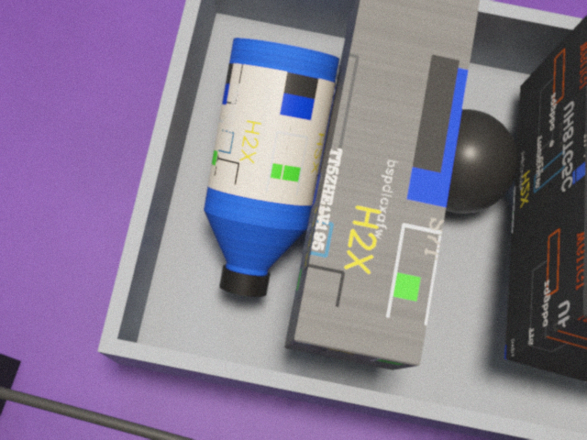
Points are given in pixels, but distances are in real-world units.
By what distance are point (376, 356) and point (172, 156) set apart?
0.194 meters

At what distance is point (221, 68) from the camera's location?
2.031 feet

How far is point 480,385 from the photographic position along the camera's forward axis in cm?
57.1

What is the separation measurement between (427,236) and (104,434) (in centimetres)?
24.2

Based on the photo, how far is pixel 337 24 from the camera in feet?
2.002

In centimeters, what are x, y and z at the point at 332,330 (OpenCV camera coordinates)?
(2.0, 5.7, 45.9)

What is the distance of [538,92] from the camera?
56.6 cm

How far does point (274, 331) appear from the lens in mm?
575

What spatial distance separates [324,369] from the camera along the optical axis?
1.870ft

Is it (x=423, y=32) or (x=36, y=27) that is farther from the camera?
(x=36, y=27)

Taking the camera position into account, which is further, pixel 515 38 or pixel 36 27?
pixel 36 27

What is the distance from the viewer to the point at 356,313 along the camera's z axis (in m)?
0.461

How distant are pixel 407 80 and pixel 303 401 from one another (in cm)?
21.2

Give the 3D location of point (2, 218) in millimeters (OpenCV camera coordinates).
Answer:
(-192, -1, 590)

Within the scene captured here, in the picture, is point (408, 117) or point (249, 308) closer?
point (408, 117)

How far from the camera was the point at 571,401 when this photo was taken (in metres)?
0.571

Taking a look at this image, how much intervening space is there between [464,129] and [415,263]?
11.6 centimetres
